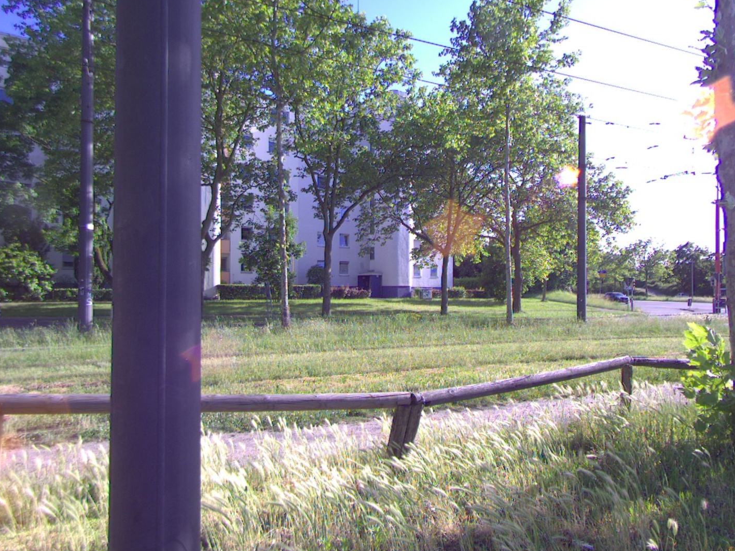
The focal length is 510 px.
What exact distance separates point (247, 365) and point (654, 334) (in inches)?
519

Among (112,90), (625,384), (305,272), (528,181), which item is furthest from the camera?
(305,272)

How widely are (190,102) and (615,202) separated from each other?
34.2 meters

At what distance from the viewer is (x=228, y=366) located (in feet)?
26.2

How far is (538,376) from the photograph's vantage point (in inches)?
305

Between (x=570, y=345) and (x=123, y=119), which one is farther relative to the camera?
(x=570, y=345)

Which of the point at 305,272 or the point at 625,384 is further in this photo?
the point at 305,272

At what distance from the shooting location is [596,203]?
102 feet

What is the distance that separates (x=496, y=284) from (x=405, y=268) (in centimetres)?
953

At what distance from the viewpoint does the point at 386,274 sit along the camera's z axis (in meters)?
51.8

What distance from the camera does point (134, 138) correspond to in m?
1.80

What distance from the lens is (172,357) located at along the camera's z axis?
31.0 ft

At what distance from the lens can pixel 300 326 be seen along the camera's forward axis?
493 inches

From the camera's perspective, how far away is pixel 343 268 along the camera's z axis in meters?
53.3

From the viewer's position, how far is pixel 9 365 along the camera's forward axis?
829cm

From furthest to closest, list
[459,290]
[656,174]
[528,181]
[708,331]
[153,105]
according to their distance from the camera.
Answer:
[459,290] > [528,181] > [656,174] > [708,331] > [153,105]

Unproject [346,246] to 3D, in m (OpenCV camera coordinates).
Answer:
(-2.17, -2.81, 53.34)

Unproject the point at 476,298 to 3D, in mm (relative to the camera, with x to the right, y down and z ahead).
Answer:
(10019, 2083, 47197)

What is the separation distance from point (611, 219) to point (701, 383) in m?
31.0

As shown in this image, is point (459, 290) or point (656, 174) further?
point (459, 290)

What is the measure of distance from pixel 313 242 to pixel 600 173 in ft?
90.3

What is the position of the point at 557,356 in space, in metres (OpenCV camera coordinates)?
(3.71, 1.52, 9.99)

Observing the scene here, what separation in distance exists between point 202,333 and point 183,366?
5921mm
